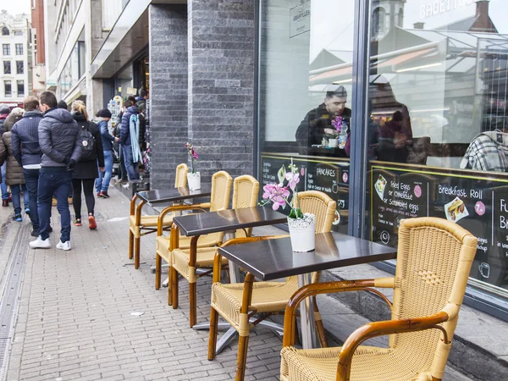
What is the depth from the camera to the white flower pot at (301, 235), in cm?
330.3
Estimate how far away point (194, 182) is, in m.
6.379
